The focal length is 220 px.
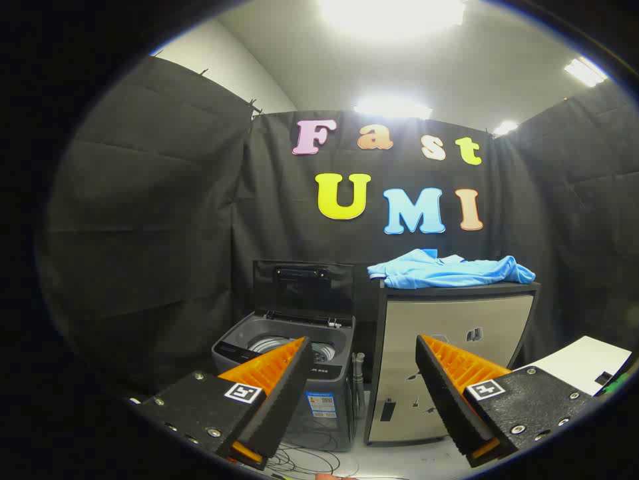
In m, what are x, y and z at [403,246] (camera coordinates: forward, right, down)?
(1.164, 0.472, 0.039)

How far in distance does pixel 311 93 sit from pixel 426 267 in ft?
9.914

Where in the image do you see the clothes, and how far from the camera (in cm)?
[451,270], 40.6 cm

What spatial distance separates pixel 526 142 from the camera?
77.8 centimetres

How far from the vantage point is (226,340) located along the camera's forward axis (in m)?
0.554

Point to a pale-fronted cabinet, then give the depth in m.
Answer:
(415, 324), 0.384 m

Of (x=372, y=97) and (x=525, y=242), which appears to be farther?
(x=372, y=97)

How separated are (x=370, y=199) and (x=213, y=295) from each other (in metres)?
1.054

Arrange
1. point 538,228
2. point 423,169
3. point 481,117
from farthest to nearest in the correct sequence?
point 481,117, point 423,169, point 538,228

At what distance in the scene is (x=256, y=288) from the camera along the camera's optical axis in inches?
29.03

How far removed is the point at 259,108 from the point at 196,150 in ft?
2.610

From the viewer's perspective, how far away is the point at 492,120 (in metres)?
1.920

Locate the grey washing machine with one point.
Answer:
(337, 405)

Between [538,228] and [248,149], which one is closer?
[538,228]

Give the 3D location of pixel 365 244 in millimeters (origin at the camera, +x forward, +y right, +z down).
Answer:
(1211, 259, 28)

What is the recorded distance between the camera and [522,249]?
2.690 ft

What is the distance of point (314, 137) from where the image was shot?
1.258 metres

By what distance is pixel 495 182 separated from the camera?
1055 mm

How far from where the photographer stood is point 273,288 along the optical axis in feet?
2.368

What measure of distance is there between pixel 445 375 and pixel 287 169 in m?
1.302
